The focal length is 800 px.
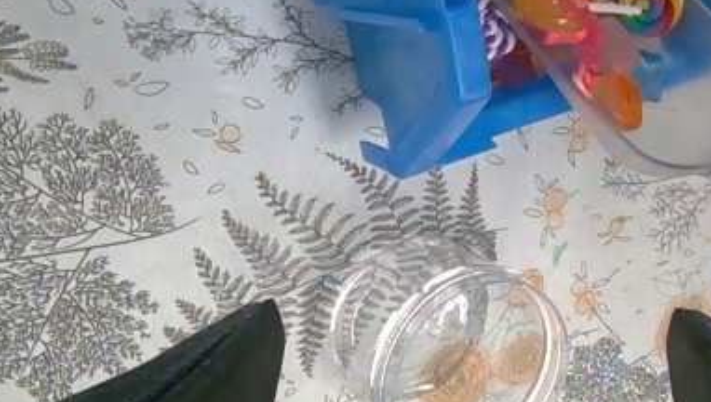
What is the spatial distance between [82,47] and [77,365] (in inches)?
4.58

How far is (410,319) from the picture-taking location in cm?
35.9

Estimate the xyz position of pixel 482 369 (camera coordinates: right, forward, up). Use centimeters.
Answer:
(6.3, 38.5, -8.2)

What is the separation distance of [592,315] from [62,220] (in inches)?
9.95

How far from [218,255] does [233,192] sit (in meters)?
0.026

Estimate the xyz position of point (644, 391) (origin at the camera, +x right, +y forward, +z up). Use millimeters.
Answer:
(163, 431, -108)

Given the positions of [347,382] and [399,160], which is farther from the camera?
[347,382]

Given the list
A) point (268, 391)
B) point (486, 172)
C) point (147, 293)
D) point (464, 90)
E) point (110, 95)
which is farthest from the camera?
point (486, 172)

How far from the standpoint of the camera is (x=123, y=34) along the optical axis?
0.292 meters

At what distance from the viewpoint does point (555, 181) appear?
0.373m

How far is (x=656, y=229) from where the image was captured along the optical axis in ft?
1.327

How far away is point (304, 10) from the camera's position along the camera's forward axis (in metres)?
0.311

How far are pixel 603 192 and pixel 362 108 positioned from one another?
0.448 ft

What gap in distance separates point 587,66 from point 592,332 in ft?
0.606

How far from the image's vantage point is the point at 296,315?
0.341 m

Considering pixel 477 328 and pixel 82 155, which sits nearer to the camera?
pixel 82 155

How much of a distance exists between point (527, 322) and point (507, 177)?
0.077 m

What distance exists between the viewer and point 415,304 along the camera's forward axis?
1.178 ft

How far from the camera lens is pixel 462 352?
377mm

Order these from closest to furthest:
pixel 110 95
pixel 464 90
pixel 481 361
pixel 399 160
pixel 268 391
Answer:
pixel 268 391 < pixel 464 90 < pixel 399 160 < pixel 110 95 < pixel 481 361

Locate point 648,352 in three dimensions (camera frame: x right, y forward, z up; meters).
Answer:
(0.163, 0.425, -0.085)

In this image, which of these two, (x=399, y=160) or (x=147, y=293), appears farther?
(x=147, y=293)

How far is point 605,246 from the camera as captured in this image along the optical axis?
39.5 centimetres
